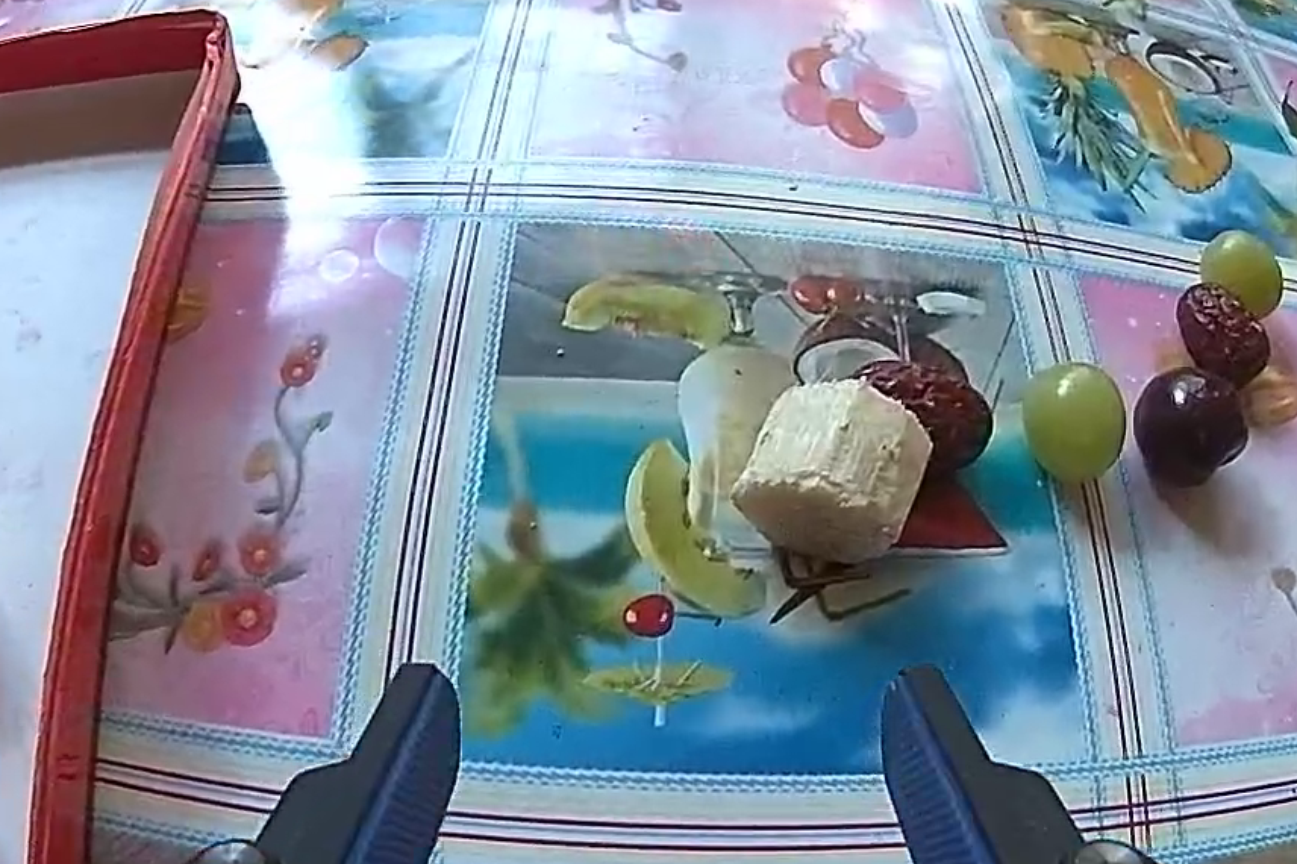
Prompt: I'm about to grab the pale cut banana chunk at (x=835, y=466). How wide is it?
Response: It's about 1.2 in across.

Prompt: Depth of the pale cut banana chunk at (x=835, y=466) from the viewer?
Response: Maybe 6.3 in.

